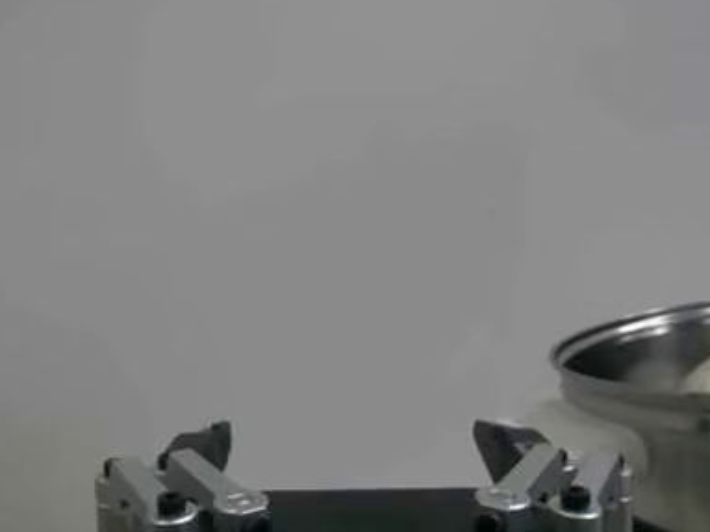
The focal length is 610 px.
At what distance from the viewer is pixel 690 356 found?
0.463 m

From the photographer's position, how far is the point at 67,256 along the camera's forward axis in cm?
62.6

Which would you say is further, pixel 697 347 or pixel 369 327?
pixel 369 327

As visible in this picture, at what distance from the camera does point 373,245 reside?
2.130 feet

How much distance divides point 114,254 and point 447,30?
42.2cm

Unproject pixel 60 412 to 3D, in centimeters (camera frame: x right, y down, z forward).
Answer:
(-31.6, 15.6, 62.8)

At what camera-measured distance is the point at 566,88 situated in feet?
2.169

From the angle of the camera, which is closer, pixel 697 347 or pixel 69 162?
pixel 697 347

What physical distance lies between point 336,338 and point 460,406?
0.154m

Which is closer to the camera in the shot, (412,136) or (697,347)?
(697,347)

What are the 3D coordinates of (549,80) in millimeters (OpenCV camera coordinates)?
(204, -195, 660)

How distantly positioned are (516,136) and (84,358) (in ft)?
1.691

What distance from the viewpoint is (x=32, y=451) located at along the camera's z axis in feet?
2.054

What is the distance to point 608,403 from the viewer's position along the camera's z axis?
30.8 cm

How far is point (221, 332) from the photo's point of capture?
63.9 centimetres

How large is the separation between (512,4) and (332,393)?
451 millimetres

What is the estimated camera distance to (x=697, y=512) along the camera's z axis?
268mm

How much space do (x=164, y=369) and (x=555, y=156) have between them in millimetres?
473

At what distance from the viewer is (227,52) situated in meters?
0.635

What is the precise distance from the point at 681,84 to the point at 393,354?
419 millimetres

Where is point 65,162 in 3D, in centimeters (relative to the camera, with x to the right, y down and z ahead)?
(-30.3, -10.8, 62.4)
